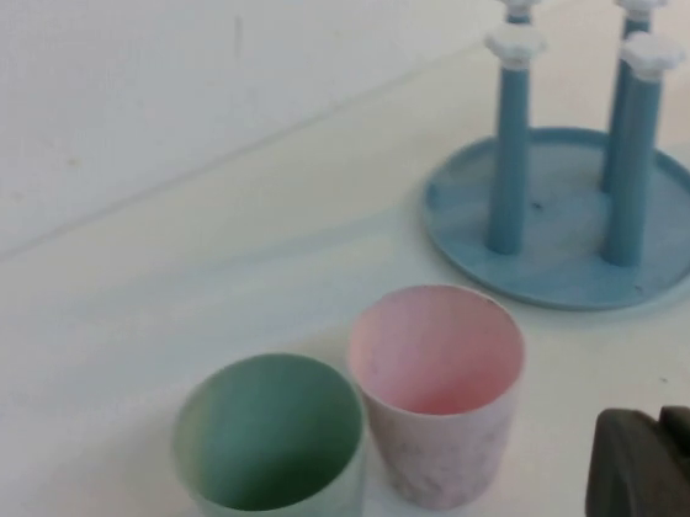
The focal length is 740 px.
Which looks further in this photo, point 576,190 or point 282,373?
point 576,190

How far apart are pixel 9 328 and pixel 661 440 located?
1.498ft

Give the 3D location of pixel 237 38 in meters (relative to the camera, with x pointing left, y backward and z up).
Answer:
(0.077, -0.540, 0.158)

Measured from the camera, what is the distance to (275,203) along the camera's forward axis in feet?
1.795

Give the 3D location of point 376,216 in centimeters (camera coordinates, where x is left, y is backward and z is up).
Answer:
(-2.2, -52.5, 3.0)

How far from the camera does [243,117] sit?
58.1 cm

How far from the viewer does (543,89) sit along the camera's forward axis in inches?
25.20

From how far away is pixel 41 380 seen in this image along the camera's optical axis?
440mm

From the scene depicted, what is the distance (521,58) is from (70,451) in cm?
31.7

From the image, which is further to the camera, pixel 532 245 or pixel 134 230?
pixel 134 230

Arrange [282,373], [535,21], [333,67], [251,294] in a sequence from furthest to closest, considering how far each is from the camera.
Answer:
[535,21], [333,67], [251,294], [282,373]

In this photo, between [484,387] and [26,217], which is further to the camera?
[26,217]

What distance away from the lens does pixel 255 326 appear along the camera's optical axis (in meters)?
0.455

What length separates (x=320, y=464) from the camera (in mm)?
347

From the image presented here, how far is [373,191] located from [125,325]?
200 millimetres

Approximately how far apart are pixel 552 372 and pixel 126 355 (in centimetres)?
24.8

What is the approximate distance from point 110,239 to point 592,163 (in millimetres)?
353

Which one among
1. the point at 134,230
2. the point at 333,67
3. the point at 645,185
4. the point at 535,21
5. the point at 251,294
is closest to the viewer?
the point at 645,185

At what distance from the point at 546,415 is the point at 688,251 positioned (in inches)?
6.32

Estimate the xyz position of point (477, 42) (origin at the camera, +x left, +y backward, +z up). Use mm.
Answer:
(-121, -686, 198)

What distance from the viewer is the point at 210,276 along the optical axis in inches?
19.43

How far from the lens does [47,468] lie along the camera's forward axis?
0.395 metres

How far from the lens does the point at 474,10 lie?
0.661 m
